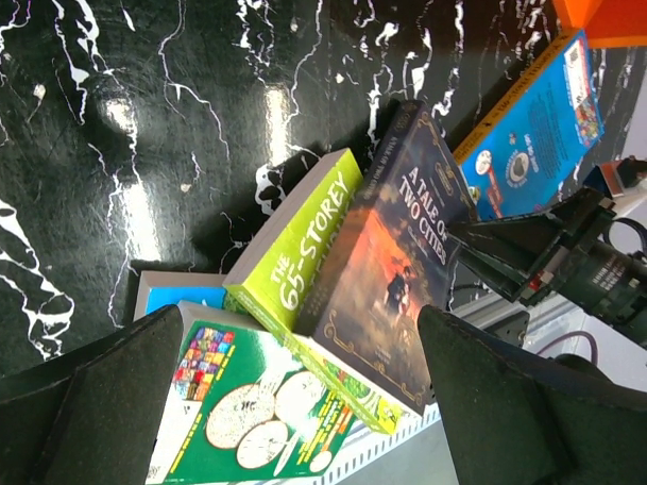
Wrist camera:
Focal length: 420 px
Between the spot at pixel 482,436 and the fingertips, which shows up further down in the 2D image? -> The spot at pixel 482,436 is further down in the 2D image.
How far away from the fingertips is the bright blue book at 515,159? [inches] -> About 14.2 in straight-line.
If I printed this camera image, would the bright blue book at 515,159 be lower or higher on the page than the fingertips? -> The bright blue book at 515,159 is higher in the camera image.
